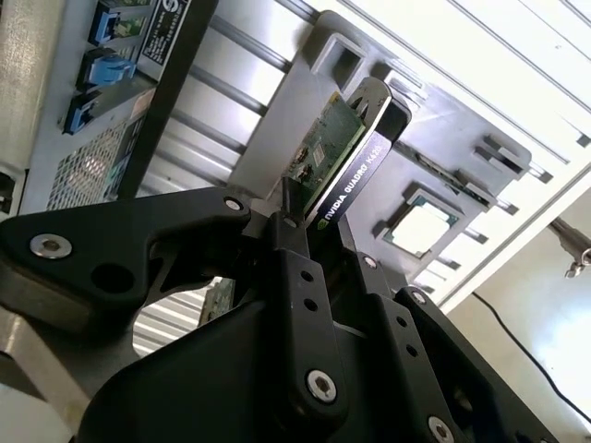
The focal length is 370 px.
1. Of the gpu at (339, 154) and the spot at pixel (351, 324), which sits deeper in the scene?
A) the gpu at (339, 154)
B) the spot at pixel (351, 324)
A)
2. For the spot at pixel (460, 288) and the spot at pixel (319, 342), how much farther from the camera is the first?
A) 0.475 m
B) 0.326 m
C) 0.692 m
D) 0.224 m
B)
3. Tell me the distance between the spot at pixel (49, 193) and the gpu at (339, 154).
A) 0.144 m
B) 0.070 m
A)
